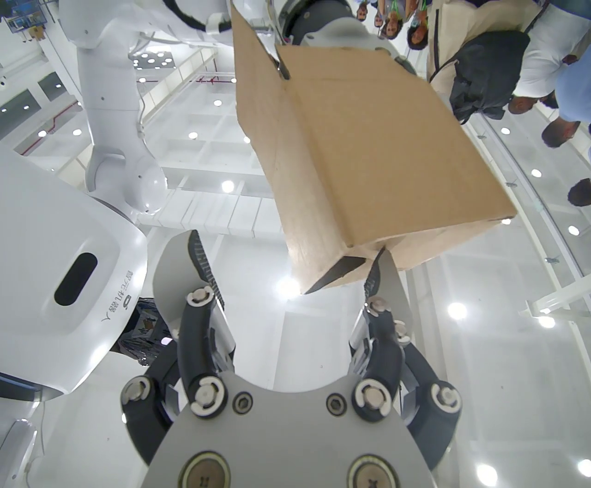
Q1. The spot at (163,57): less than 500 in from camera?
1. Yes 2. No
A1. 1

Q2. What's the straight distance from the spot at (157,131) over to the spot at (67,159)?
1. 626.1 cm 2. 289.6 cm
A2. 2

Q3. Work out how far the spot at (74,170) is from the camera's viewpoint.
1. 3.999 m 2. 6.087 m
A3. 1

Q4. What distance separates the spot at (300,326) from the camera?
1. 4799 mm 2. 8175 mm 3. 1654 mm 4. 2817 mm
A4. 1

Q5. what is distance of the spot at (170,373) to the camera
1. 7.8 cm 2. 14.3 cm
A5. 1

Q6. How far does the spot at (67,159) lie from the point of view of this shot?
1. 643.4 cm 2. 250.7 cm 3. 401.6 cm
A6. 3

